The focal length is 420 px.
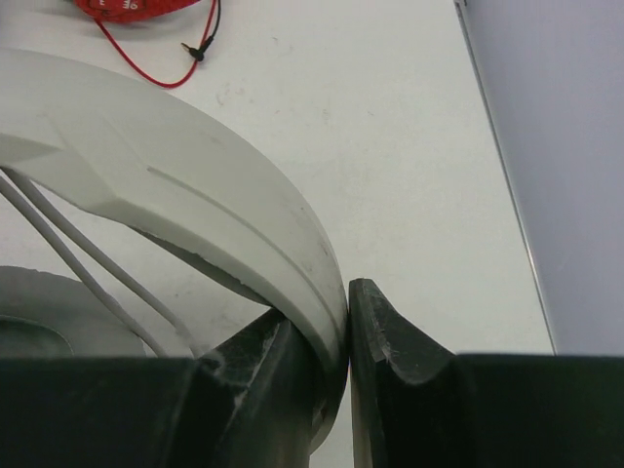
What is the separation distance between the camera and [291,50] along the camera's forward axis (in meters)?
0.427

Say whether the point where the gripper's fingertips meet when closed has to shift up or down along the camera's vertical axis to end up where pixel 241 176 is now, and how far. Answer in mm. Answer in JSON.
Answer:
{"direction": "up", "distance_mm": 30}

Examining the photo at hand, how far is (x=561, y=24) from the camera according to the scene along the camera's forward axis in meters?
0.493

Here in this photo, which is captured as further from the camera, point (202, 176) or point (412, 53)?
point (412, 53)

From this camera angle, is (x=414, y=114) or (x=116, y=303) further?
(x=414, y=114)

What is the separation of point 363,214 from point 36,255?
26.1 cm

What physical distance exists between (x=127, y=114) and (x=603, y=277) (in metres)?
0.541

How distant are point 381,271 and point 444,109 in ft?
0.748

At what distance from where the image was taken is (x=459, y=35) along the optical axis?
1.801 feet

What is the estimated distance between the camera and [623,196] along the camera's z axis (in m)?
0.442

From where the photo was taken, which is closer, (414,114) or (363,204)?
(363,204)

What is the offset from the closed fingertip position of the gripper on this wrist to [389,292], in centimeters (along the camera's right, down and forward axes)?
(6.6, 3.6, 24.4)

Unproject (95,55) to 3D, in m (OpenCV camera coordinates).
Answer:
(-0.172, -0.142, 0.345)

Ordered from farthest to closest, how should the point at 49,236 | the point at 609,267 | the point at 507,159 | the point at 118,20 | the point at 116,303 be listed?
1. the point at 507,159
2. the point at 609,267
3. the point at 118,20
4. the point at 49,236
5. the point at 116,303

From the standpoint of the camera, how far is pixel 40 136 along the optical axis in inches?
2.81

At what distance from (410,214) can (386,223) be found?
0.110 feet

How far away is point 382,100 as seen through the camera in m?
0.458

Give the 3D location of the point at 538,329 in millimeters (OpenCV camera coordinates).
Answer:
(256, 107, 458)

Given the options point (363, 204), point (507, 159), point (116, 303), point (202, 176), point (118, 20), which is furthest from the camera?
point (507, 159)

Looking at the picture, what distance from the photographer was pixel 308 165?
0.397 metres

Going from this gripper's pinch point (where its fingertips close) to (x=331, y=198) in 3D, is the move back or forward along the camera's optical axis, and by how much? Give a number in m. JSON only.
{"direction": "forward", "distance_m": 0.248}

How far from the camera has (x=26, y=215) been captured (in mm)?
291

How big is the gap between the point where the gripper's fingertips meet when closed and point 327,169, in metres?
0.267

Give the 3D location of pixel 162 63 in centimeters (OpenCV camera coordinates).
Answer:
(-12.6, -14.5, 36.6)

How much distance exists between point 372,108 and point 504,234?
210 millimetres

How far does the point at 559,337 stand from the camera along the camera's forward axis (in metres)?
0.490
